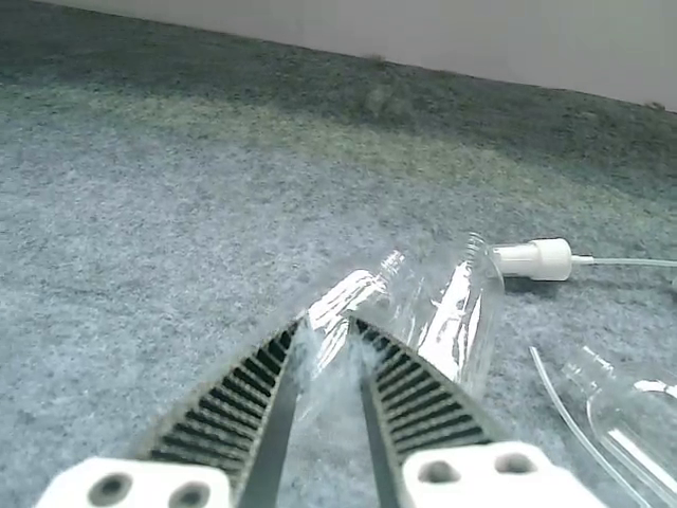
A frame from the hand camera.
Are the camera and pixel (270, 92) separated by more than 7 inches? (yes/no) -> Yes.
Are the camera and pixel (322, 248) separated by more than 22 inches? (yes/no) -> No.
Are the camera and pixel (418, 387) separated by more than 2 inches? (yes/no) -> Yes.
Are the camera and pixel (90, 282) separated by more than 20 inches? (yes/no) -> No.
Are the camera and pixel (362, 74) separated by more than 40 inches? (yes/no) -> No.
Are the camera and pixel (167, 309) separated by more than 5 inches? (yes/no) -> Yes.
